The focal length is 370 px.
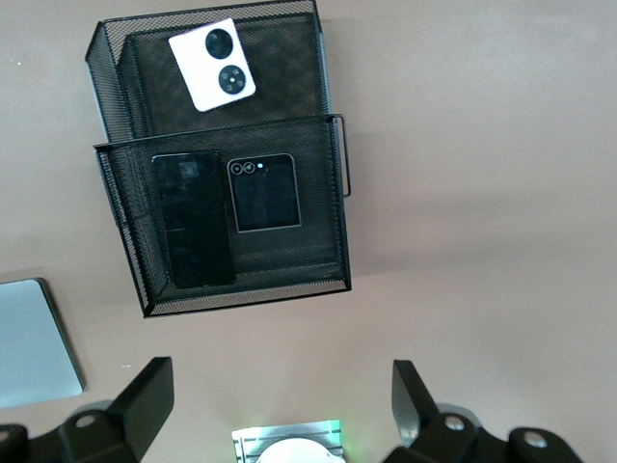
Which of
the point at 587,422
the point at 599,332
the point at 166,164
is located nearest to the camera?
the point at 166,164

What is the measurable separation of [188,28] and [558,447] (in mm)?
521

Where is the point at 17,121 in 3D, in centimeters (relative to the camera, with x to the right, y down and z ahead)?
(-40.0, -15.3, 50.5)

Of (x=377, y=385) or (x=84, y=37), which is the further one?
(x=377, y=385)

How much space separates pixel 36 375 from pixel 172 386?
0.629 meters

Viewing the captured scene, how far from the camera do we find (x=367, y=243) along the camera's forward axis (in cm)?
58.3

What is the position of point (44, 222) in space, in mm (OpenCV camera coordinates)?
(-392, -16, 545)

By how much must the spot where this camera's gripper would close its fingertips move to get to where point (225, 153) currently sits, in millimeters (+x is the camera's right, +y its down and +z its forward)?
(-84, -147, 246)

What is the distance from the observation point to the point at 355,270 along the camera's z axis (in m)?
0.595

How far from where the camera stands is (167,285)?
0.488m

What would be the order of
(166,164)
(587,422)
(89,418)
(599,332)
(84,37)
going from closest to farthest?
1. (89,418)
2. (166,164)
3. (84,37)
4. (599,332)
5. (587,422)

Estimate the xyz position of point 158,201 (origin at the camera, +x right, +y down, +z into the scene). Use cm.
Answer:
(-17.1, -3.6, 41.8)

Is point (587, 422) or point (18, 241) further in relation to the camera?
point (587, 422)

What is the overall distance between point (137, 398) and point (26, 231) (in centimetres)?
56.7

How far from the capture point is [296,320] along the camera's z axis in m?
0.614

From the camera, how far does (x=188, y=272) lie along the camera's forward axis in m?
0.439

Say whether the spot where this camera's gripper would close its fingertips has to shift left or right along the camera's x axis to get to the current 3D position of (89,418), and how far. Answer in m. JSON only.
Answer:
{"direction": "left", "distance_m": 0.052}

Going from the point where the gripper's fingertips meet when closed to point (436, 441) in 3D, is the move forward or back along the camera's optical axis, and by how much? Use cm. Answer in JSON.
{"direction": "back", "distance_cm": 6.6}

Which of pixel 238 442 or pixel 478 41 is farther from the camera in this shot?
pixel 238 442

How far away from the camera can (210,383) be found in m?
0.638

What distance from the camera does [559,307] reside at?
0.634 m

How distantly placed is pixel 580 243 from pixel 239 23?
24.39 inches

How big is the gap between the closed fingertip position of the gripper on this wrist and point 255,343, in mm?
482

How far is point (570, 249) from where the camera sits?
60.4 cm

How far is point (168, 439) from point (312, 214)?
1.606ft

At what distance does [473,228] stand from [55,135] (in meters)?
0.628

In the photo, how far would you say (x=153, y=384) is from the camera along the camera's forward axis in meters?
0.130
